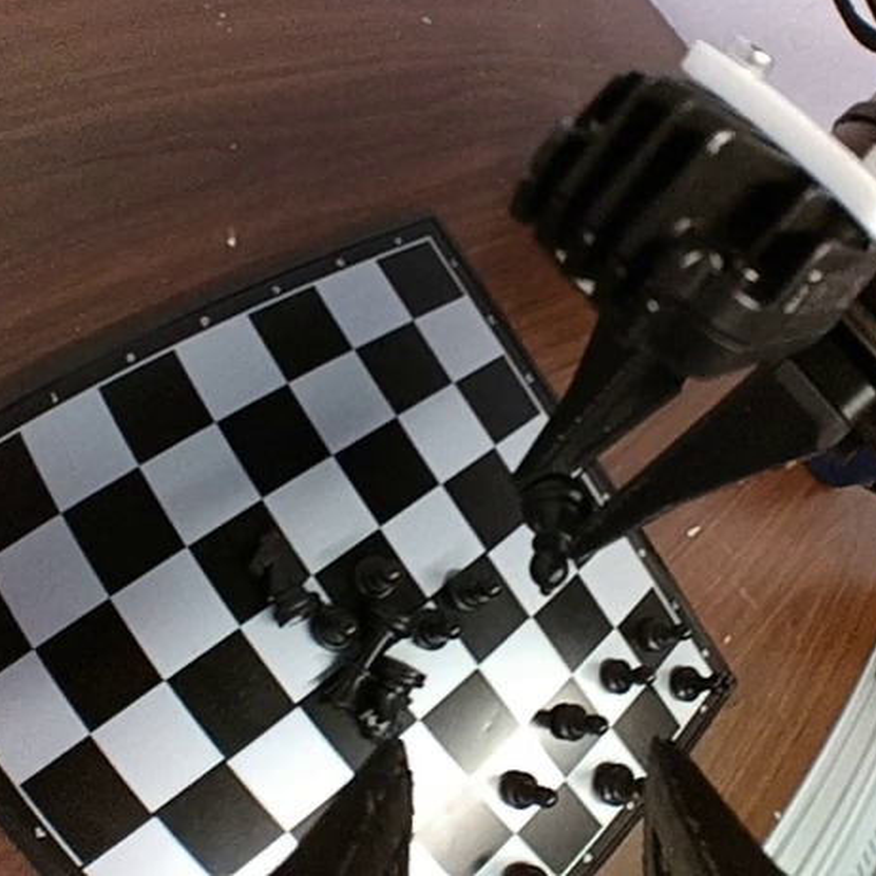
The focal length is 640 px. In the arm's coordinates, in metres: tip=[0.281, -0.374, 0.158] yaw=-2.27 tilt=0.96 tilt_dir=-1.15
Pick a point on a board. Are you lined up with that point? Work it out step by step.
Board: pixel (348, 405)
Where the gripper would land if lowered vertically: (325, 721)
Error right in the picture ≈ -0.003 m
Error up in the picture ≈ 0.116 m
Picture right, in the arm's axes = (cos(yaw), sin(yaw)) = (cos(-2.27), sin(-2.27)) = (-0.644, -0.765)
Picture up, in the arm's axes = (-sin(yaw), cos(yaw)) = (0.765, -0.644)
Move = error right * picture right + error up * picture up = -0.003 * (-0.644, -0.765) + 0.116 * (0.765, -0.644) = (0.091, -0.072) m
Target = tip + move = (0.281, -0.374) + (0.091, -0.072) = (0.372, -0.446) m
Distance to move = sqrt(0.091^2 + (-0.072)^2) = 0.116 m
Lined up (within 0.02 m)? 0.116 >= 0.02, so no
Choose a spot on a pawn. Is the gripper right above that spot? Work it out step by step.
Pawn: pixel (521, 791)
Where the gripper would land if lowered vertically: (325, 721)
Error right in the picture ≈ 0.076 m
Error up in the picture ≈ -0.025 m
Picture right, in the arm's axes = (cos(yaw), sin(yaw)) = (cos(-2.27), sin(-2.27)) = (-0.644, -0.765)
Picture up, in the arm's axes = (-sin(yaw), cos(yaw)) = (0.765, -0.644)
Move = error right * picture right + error up * picture up = 0.076 * (-0.644, -0.765) + (-0.025) * (0.765, -0.644) = (-0.068, -0.042) m
Target = tip + move = (0.281, -0.374) + (-0.068, -0.042) = (0.213, -0.416) m
Distance to move = sqrt((-0.068)^2 + (-0.042)^2) = 0.080 m
Lined up (within 0.02 m)? 0.080 >= 0.02, so no
